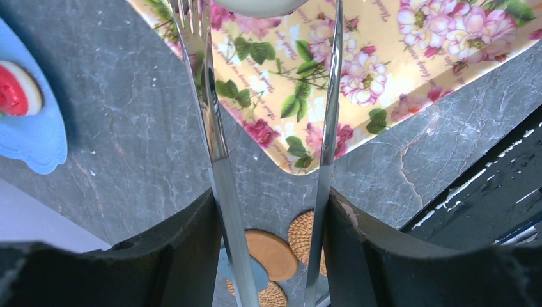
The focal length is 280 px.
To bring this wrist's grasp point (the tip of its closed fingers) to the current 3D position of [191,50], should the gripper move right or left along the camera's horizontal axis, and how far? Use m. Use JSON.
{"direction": "left", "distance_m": 0.030}

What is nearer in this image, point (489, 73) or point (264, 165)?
point (489, 73)

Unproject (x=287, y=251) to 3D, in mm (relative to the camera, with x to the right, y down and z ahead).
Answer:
(15, 118, 339)

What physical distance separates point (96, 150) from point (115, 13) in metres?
0.20

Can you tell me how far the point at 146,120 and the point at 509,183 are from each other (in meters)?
0.35

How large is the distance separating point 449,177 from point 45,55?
1.465ft

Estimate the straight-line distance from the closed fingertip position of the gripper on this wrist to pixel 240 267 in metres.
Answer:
0.04

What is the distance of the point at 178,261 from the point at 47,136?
447 mm

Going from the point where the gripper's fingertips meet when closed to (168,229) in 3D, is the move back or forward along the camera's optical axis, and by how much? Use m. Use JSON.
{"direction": "back", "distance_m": 0.063}

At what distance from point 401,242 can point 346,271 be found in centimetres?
2.6

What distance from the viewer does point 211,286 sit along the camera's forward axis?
114mm

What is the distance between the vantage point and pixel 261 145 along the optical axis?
0.844 feet

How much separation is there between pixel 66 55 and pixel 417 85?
36.4 centimetres

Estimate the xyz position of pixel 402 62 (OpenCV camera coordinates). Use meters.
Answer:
(0.090, -0.065, 0.194)

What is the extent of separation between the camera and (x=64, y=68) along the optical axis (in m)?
0.32

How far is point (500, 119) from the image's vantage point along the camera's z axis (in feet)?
0.64

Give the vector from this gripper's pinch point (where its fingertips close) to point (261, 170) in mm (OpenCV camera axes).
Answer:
(-13, -1, 147)

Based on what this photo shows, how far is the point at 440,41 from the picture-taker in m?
0.18

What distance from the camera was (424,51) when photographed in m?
0.19

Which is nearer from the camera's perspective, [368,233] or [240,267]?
[368,233]

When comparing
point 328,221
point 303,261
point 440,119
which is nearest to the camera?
point 328,221

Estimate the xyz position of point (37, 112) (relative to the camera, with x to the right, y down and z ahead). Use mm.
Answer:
(-312, -55, 359)

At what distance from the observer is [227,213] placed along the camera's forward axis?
122mm

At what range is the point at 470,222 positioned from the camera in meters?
0.24

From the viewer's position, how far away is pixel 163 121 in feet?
1.02

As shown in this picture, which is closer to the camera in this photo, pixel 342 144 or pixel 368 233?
pixel 368 233

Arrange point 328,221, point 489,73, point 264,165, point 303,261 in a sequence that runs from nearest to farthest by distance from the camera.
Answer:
point 328,221 < point 489,73 < point 264,165 < point 303,261
